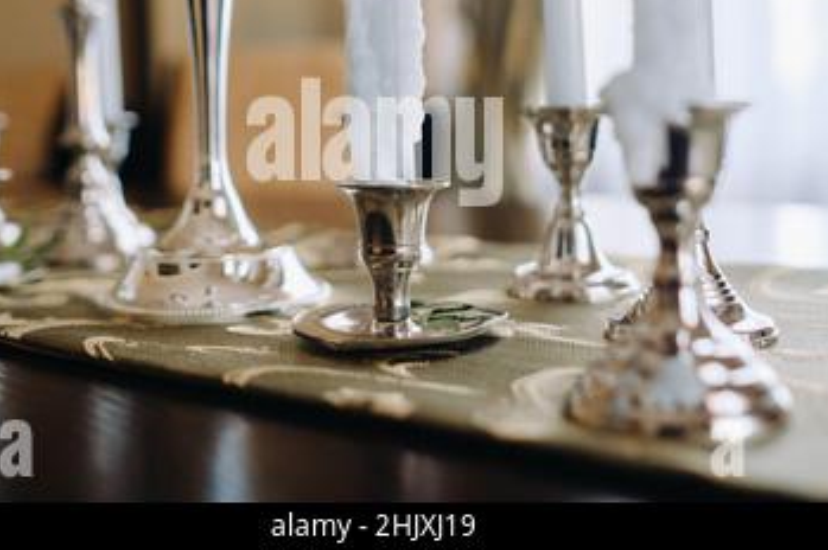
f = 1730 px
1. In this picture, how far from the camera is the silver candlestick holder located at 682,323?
60.4 cm
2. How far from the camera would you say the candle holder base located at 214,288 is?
78.6 cm
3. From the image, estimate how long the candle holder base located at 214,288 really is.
10.2 cm
